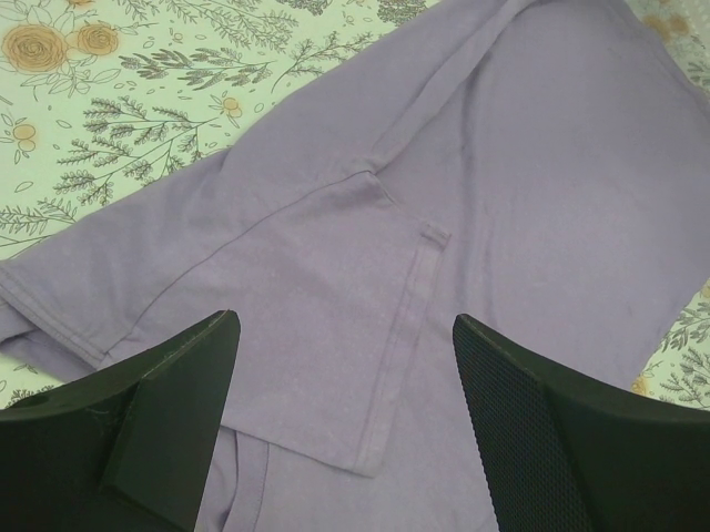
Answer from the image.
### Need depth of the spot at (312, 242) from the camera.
It's roughly 31.6 centimetres from the lens.

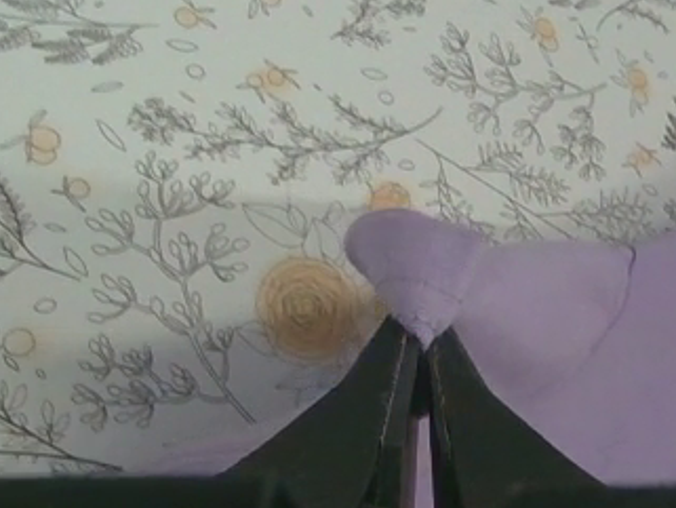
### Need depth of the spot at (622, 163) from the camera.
It's roughly 38.6 centimetres from the lens.

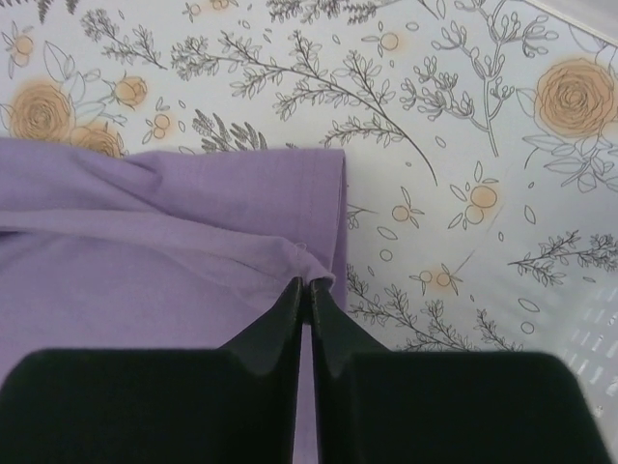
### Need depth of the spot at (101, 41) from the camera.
It's roughly 21.4 centimetres from the lens.

